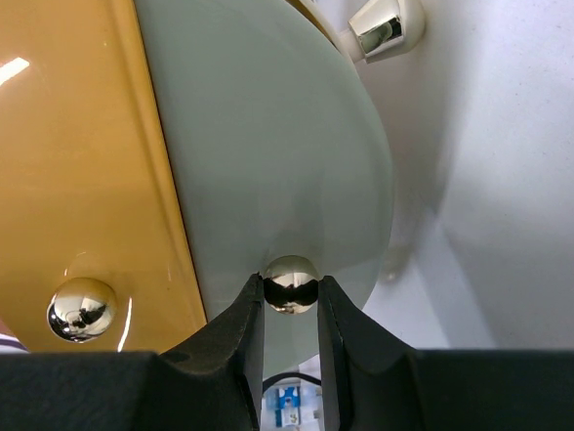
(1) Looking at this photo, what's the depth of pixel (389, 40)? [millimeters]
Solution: 166
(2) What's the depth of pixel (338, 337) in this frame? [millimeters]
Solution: 84
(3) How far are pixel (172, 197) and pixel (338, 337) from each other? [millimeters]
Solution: 70
